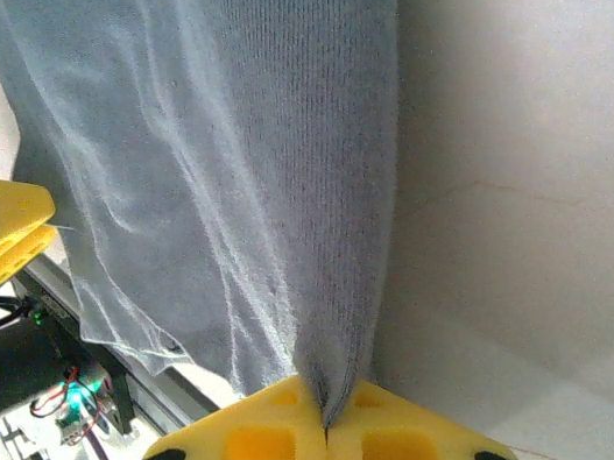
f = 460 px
In this image, which is closer: the point at x=20, y=118 or the point at x=487, y=144? Return JSON.
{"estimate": "point at x=487, y=144"}
Estimate how far from the lens the point at x=607, y=362 is. Give it in cm. Roughly is fine. Return JSON.
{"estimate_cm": 8}
How far does the camera sit from the t-shirt at x=244, y=167, in cm? Roughly is fine. Return JSON.
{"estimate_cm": 10}
How much extra distance from the camera does the point at x=482, y=328 have compared with the point at x=583, y=21, in cm? Roughly is fine. Return JSON.
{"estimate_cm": 3}
How far off is the point at x=383, y=196 from whoever took this picture, in cm? Roughly is fine. Return JSON.
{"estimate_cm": 9}
